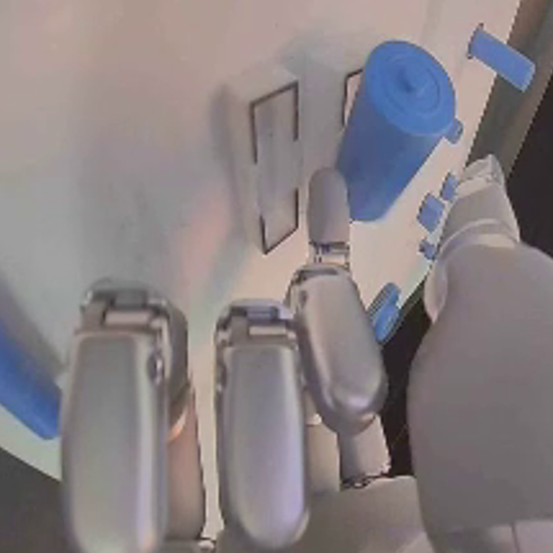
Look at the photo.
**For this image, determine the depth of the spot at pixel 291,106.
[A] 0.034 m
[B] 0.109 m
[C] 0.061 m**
B

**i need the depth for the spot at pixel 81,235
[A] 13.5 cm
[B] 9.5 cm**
B

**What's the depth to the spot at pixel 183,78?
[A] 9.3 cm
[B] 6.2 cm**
A

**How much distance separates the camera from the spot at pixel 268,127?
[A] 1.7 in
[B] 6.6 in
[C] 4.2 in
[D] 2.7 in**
C

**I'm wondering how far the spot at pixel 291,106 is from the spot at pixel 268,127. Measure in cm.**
1.0 cm.

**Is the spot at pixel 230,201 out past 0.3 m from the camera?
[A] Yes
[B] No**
B

